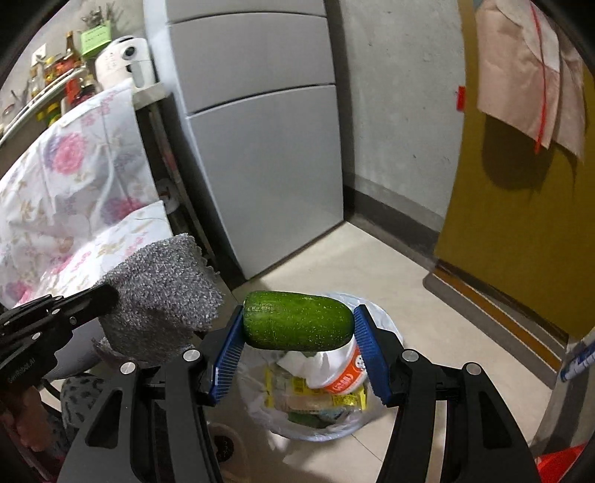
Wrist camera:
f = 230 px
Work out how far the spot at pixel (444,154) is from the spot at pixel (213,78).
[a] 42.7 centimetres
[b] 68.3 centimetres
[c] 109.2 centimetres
b
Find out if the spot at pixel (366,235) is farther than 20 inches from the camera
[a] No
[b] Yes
b
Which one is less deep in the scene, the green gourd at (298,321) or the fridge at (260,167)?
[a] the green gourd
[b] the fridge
a
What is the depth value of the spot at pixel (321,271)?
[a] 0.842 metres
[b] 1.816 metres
a
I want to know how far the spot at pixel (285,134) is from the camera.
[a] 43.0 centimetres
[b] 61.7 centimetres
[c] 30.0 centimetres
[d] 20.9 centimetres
b
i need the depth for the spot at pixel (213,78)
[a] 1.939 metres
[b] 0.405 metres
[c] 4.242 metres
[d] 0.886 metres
b
